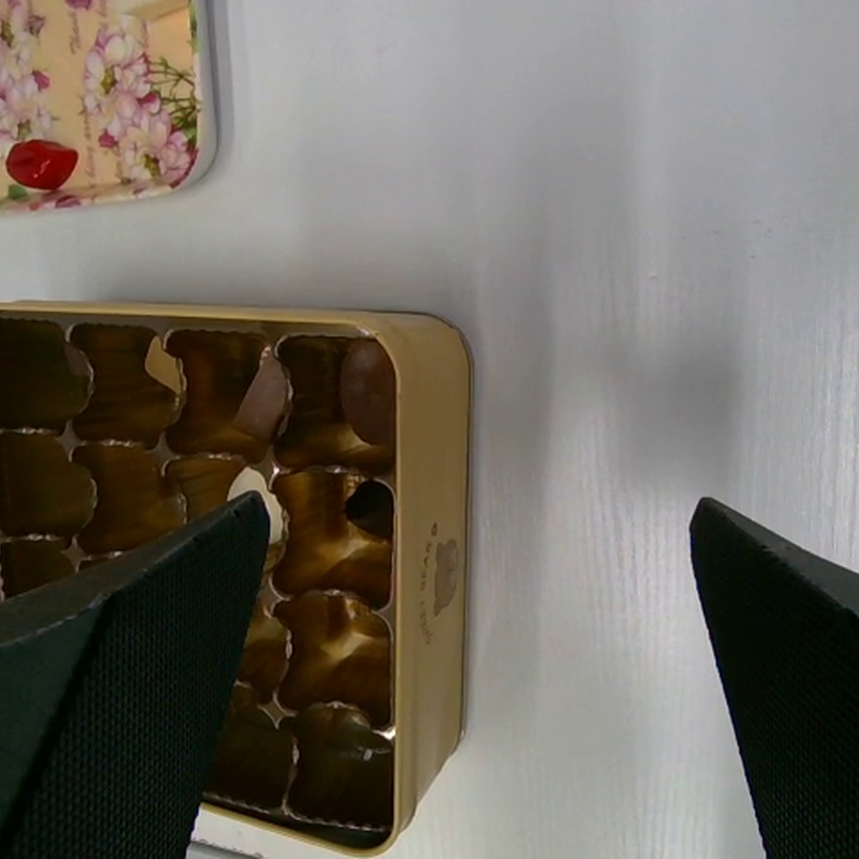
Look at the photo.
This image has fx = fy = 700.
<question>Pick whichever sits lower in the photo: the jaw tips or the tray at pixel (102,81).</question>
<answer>In the photo, the jaw tips appear lower than the tray at pixel (102,81).</answer>
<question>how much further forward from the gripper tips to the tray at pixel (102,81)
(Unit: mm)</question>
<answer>About 205 millimetres.</answer>
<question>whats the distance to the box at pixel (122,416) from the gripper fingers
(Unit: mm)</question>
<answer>About 177 millimetres straight-line.</answer>
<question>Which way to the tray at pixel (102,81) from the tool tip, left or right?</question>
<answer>Left for the tray at pixel (102,81).</answer>
